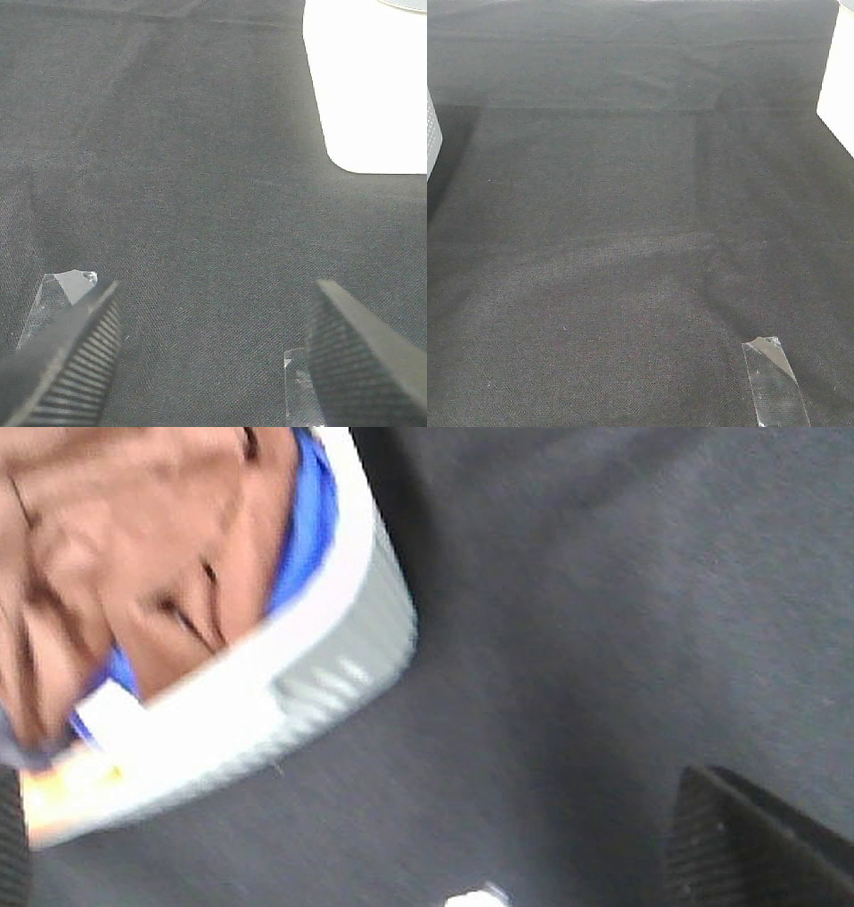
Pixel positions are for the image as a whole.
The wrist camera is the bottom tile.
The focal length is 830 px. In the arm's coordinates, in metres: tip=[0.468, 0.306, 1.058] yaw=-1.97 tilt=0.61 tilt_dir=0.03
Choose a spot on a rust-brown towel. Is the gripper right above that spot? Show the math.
Rust-brown towel: at (103, 493)
Going straight down, the gripper lands at: (516, 784)
Offset right in the image ≈ -0.196 m
Offset up in the image ≈ 0.144 m
Image right, in the arm's axes = (cos(yaw), sin(yaw)) = (cos(-1.97), sin(-1.97)) = (-0.389, -0.921)
Image up, in the arm's axes = (-sin(yaw), cos(yaw)) = (0.921, -0.389)
Move = offset right × image right + offset up × image up = -0.196 × (-0.389, -0.921) + 0.144 × (0.921, -0.389) = (0.209, 0.125) m
Target = tip + move = (0.468, 0.306) + (0.209, 0.125) = (0.677, 0.431) m
Length of the move = √(0.209² + 0.125²) = 0.244 m
Lined up (within 0.02 m)? 0.244 ≥ 0.02, so no
